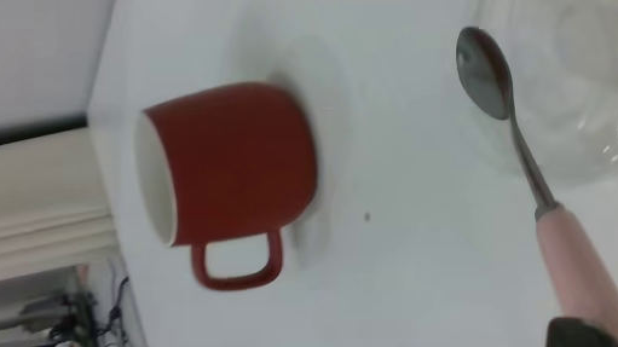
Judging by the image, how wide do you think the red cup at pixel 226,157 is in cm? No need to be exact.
11
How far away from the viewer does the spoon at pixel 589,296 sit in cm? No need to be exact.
13
